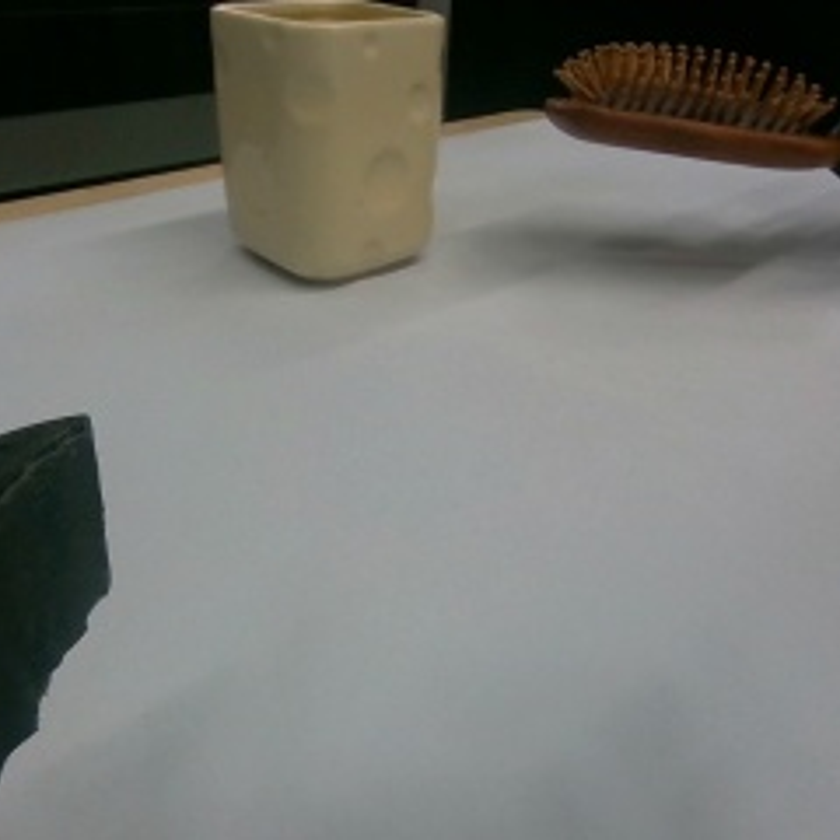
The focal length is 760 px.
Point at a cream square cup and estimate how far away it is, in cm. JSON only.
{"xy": [327, 64], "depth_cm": 29.6}
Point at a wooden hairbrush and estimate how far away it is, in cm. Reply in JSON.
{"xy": [677, 99], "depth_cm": 35.3}
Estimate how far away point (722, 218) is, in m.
0.459
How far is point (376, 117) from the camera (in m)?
0.320
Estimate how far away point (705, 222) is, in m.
0.449
